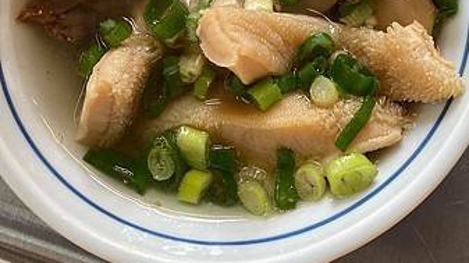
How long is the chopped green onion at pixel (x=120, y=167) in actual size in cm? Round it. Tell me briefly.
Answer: That's around 2 cm.
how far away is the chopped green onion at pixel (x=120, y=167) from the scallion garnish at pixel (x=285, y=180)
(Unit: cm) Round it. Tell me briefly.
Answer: Roughly 4 cm.
